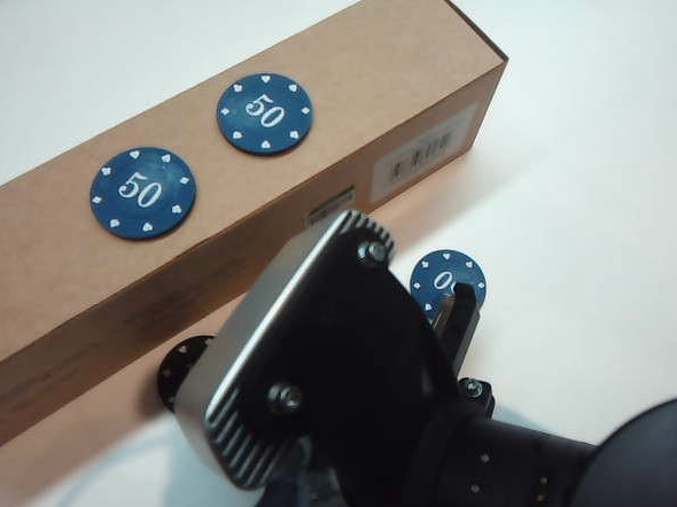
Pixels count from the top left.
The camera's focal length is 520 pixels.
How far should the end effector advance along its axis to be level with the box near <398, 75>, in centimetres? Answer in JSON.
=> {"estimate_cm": 17.4}
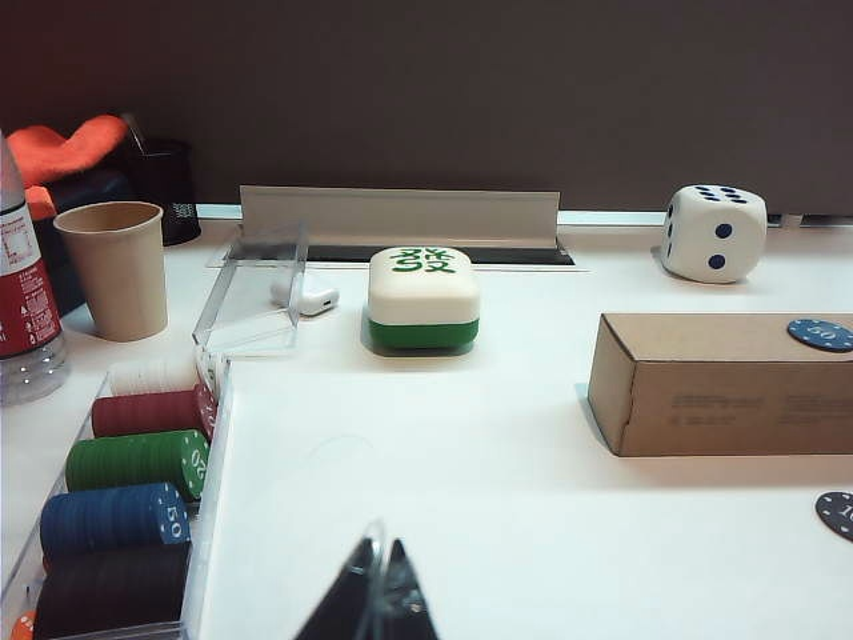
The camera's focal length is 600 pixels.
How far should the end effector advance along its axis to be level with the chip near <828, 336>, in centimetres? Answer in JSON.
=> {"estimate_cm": 25.8}
